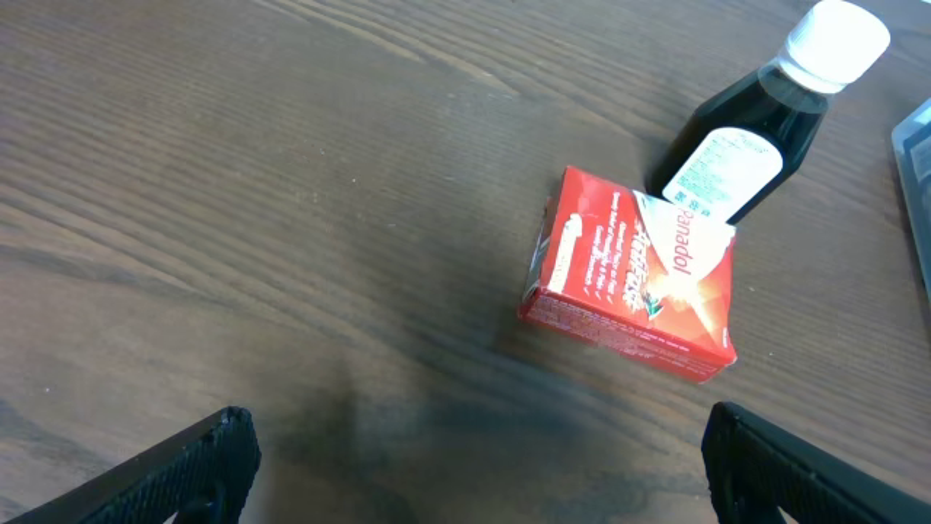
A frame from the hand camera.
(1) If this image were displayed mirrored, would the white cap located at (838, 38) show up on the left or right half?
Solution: left
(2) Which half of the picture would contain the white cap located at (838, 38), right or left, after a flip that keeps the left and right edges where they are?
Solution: right
